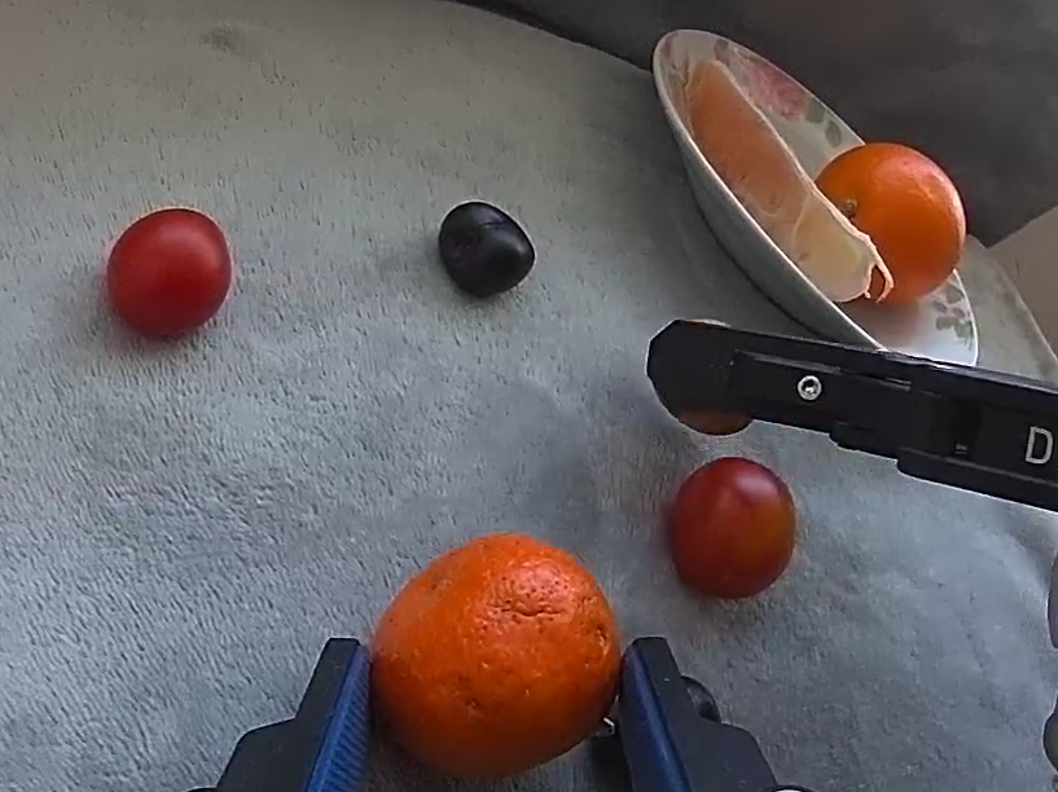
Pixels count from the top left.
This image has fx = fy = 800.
Suppose the camera faces due south. Is the red cherry tomato at <171, 263> on the west or east side of the peeled pomelo segment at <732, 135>? east
Counting sideways only, which of the dark round fruit at <487, 251> or the peeled pomelo segment sits farther from the left side of the frame? the peeled pomelo segment
Is it wrong to say that the red cherry tomato at <171, 263> sits left of the dark round fruit at <487, 251> from the camera's point of view? no
Suppose the peeled pomelo segment and the red cherry tomato at <171, 263> traded spots. Would the peeled pomelo segment then be farther from the camera than the red cherry tomato at <171, 263>? no
If you cropped rows off the top of the photo one at a time, which of the peeled pomelo segment or the red cherry tomato at <171, 263> would disappear first? the peeled pomelo segment
Dragging both straight at the camera, does the red cherry tomato at <171, 263> reach it after the peeled pomelo segment? no
